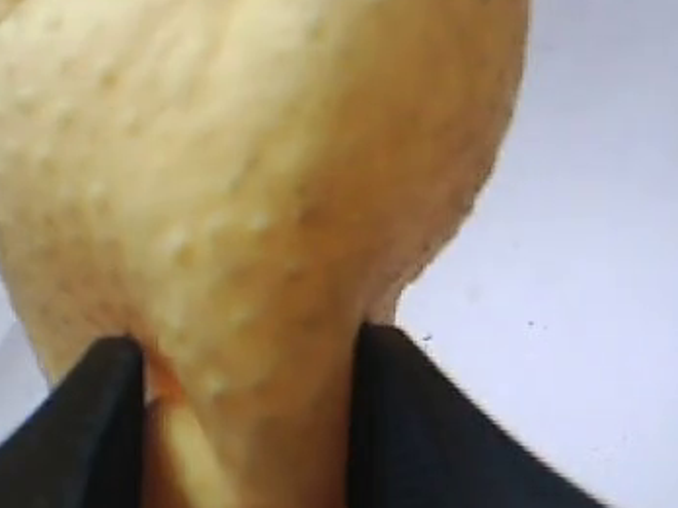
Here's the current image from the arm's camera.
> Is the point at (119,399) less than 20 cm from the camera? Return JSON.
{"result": true}
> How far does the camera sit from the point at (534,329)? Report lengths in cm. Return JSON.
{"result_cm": 35.9}
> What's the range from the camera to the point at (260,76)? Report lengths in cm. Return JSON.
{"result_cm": 8.7}
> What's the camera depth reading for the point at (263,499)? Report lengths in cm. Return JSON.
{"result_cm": 10.2}
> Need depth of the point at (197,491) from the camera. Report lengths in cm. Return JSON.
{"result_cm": 10.3}
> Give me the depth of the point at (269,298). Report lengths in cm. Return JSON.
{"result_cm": 9.1}
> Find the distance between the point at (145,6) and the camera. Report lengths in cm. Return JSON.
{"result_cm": 9.6}
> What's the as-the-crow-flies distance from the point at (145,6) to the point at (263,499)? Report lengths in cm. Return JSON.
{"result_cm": 5.3}
